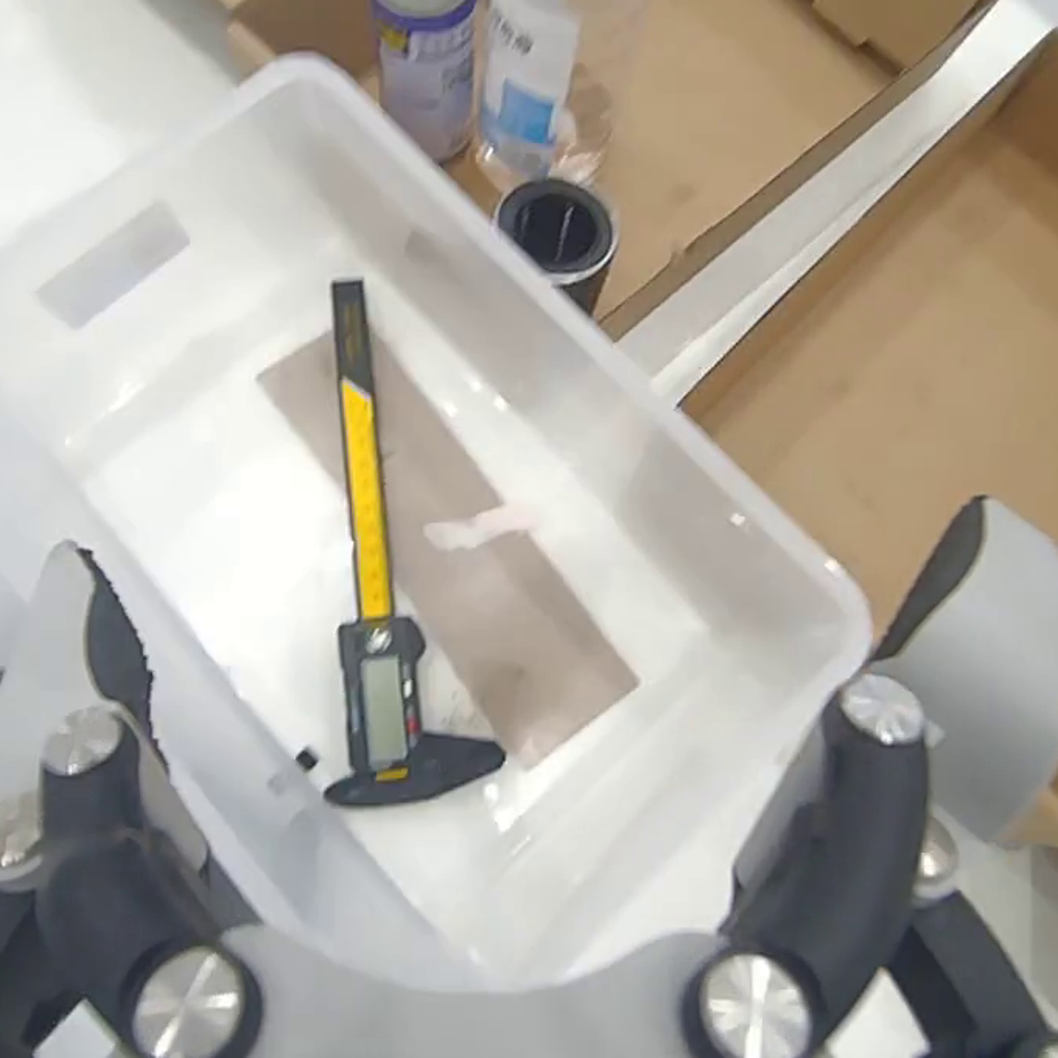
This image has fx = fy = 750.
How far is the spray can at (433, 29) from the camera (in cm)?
31.2
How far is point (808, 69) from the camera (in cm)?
40.8
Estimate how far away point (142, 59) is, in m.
0.393
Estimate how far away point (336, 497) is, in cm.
33.5
